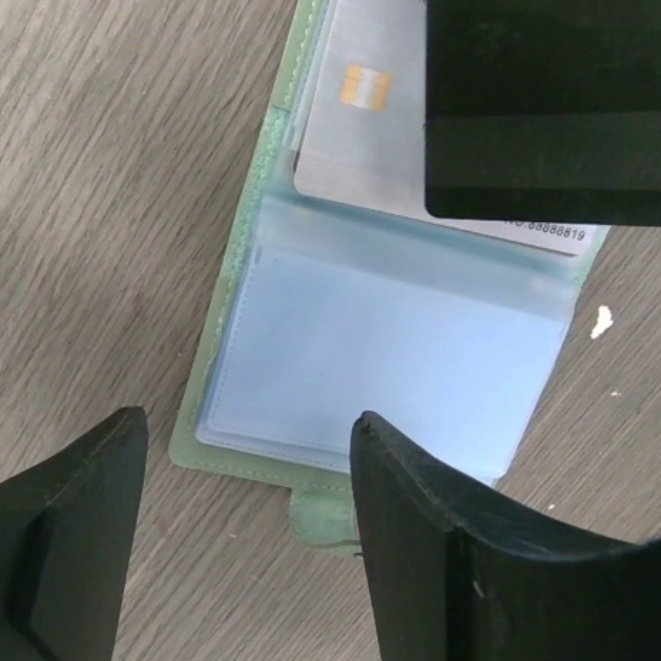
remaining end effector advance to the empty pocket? around 28 millimeters
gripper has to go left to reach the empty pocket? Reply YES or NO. NO
